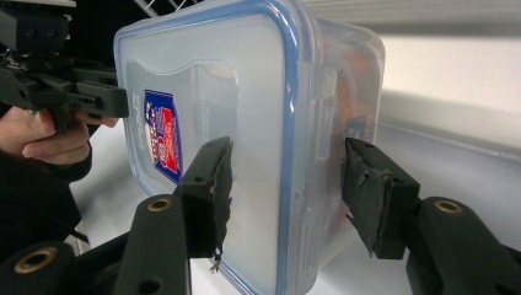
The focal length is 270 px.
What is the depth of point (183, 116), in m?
0.15
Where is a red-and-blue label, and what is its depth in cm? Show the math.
Pixel: (161, 121)
Opposite edges: (158, 92), (167, 175)
Span in the image = sqrt((167 - 158)^2 + (175 - 92)^2) = 83 px
True span: about 5.7 cm
Depth = focal length * true span / span in the image = 270 * 5.7 / 83 = 18.5 cm
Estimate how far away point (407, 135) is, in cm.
19.5
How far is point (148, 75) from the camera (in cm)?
17.7
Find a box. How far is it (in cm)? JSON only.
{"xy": [253, 73], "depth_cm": 8.4}
